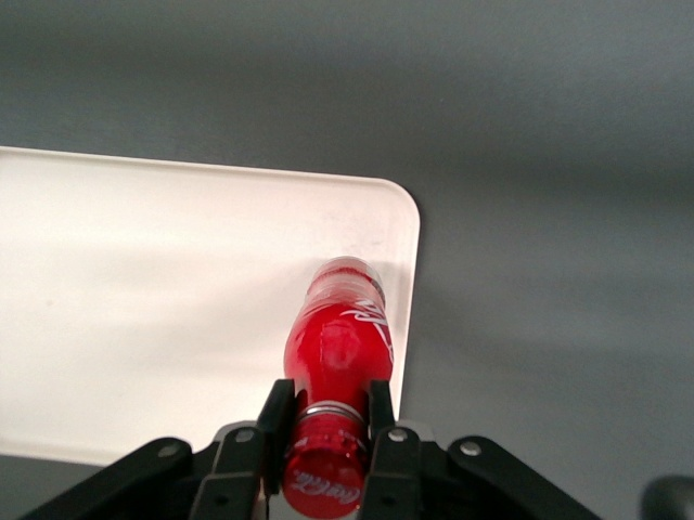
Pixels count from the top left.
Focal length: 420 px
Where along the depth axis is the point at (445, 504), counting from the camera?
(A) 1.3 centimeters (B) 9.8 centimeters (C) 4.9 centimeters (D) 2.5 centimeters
B
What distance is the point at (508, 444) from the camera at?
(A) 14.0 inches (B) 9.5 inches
A
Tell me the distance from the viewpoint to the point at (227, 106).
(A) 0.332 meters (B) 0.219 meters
A
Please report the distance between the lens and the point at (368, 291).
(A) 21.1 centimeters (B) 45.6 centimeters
A
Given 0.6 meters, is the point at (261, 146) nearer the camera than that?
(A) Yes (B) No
A
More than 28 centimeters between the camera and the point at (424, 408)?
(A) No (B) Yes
B
